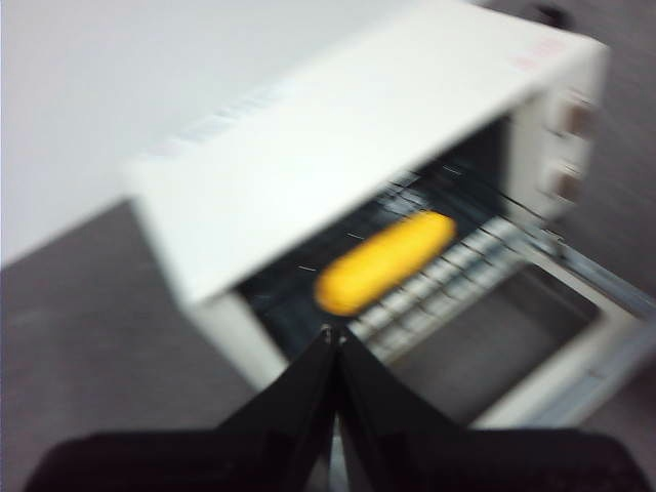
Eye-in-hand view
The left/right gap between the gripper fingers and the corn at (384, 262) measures 4.0 cm right.
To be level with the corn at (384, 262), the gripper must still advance 25.5 cm.
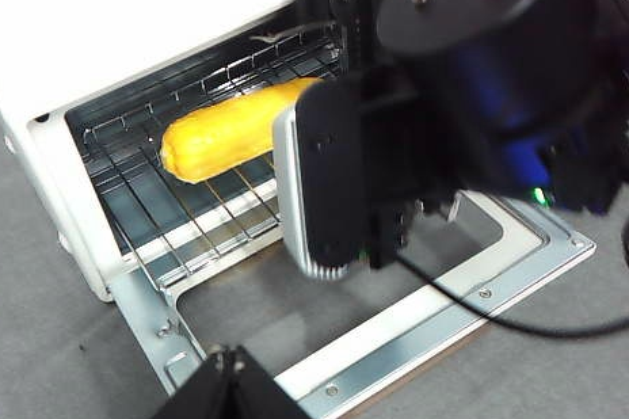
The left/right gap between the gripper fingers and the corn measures 0.3 cm left.
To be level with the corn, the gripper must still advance 27.4 cm.
